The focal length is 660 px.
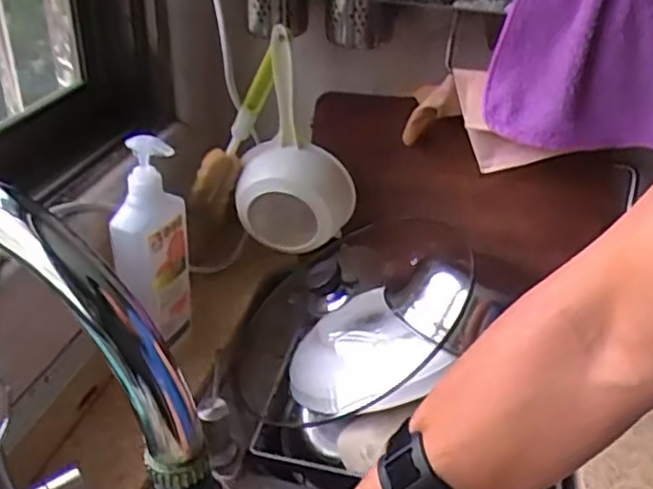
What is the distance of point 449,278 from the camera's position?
677 mm

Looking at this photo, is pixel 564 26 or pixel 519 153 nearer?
pixel 564 26

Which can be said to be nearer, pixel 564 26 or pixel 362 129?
pixel 564 26

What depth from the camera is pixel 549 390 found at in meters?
0.346

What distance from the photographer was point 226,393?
698mm

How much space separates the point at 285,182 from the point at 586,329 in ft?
1.470

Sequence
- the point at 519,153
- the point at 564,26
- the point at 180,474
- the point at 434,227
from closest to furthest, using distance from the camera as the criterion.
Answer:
the point at 180,474 < the point at 564,26 < the point at 519,153 < the point at 434,227

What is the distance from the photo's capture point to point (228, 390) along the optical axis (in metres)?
0.699

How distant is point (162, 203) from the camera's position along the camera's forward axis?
63.6 cm

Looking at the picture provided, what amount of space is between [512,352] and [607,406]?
0.054 m

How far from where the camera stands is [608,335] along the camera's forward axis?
1.086ft

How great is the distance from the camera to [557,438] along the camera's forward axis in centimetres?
35.1

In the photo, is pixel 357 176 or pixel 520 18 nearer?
pixel 520 18

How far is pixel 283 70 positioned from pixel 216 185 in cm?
15.1

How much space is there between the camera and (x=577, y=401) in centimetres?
34.4

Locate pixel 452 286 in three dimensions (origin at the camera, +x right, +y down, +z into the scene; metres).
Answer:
(0.128, 0.042, 0.672)

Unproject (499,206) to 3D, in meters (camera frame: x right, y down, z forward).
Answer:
(0.199, -0.043, 0.761)

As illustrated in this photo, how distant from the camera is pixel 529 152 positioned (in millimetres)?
679

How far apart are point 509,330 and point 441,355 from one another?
26.8 cm

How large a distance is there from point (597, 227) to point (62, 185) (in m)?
0.588

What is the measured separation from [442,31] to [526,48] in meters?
0.158

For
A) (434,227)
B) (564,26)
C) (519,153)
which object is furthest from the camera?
(434,227)

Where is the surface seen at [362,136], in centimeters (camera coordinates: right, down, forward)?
(4.4, -13.0, 79.5)
